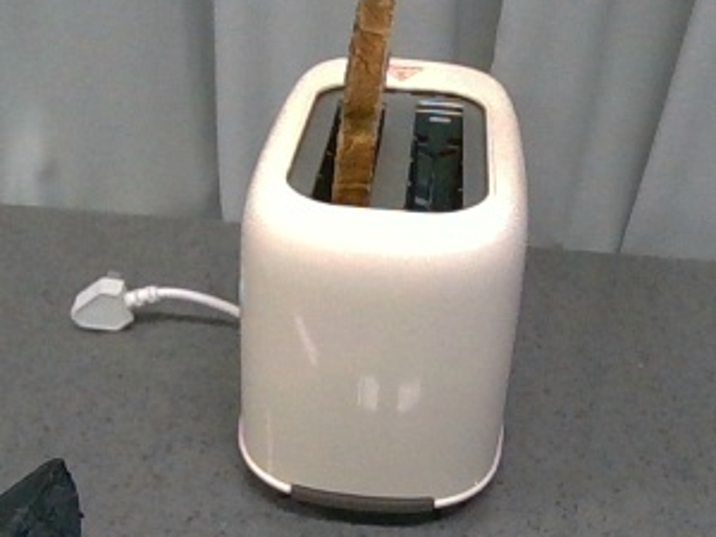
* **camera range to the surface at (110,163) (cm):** 73.2
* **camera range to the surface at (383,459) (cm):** 44.0
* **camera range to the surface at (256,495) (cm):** 48.3
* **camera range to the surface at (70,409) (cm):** 53.8
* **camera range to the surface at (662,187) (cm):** 68.4
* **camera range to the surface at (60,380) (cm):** 56.0
